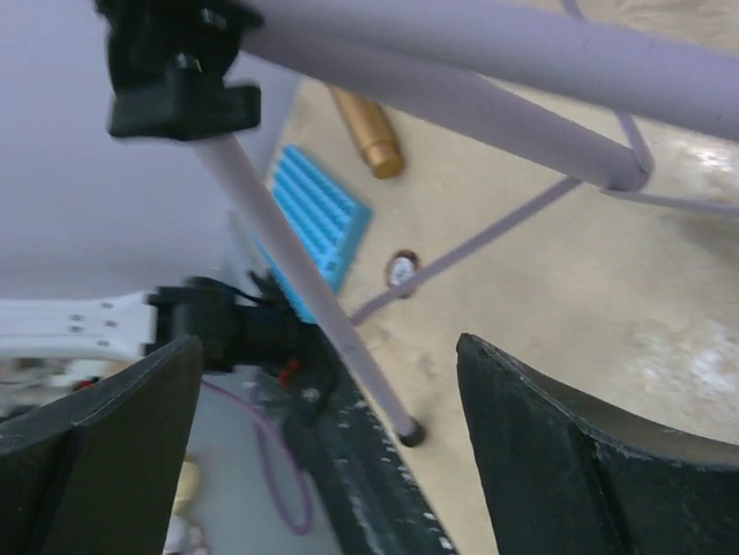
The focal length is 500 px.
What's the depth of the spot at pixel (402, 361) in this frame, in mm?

400 millimeters

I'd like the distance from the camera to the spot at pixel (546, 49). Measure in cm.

9.0 centimeters

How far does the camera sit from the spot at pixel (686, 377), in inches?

9.4 inches

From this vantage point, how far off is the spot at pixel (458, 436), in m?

0.344 meters

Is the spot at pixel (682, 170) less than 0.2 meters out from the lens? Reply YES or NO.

NO

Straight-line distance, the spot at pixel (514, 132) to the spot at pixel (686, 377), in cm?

14.7 centimeters

